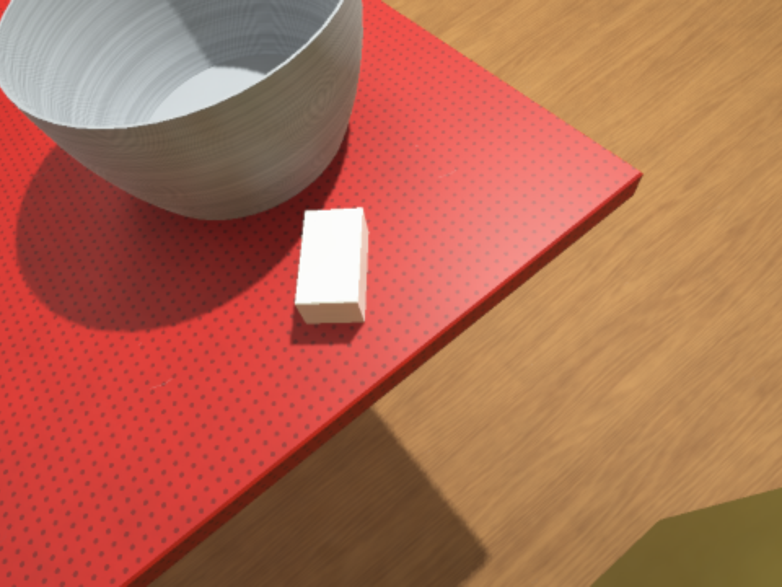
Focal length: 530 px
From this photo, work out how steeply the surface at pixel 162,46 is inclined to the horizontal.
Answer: 70 degrees
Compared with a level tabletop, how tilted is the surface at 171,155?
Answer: 85 degrees
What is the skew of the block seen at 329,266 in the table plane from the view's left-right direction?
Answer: 89 degrees
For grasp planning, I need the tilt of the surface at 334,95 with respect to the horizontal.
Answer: 80 degrees
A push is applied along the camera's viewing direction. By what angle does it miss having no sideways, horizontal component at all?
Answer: 28 degrees
